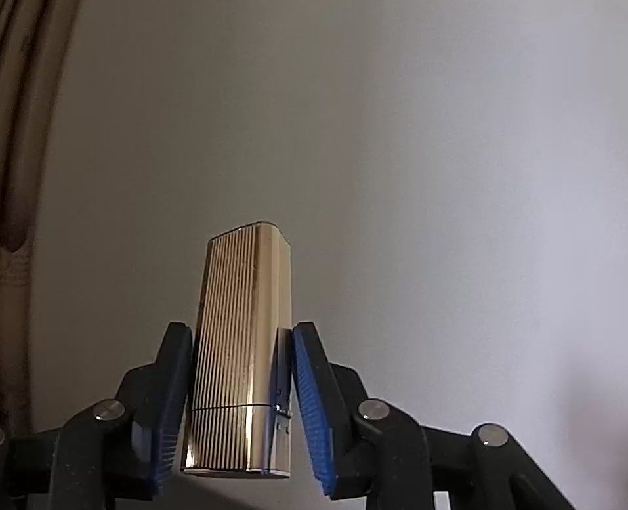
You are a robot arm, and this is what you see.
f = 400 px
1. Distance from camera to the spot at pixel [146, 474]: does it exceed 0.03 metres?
Yes.
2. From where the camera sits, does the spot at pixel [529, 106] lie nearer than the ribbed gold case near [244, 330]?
No.
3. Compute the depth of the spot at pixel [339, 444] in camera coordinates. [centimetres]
Around 7.2 centimetres.
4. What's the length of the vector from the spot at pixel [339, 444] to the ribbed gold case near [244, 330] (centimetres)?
Somewhere around 4.9 centimetres.
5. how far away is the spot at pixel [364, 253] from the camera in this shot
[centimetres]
It's 59.1 centimetres away.
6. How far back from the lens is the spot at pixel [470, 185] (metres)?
Approximately 0.540 metres.
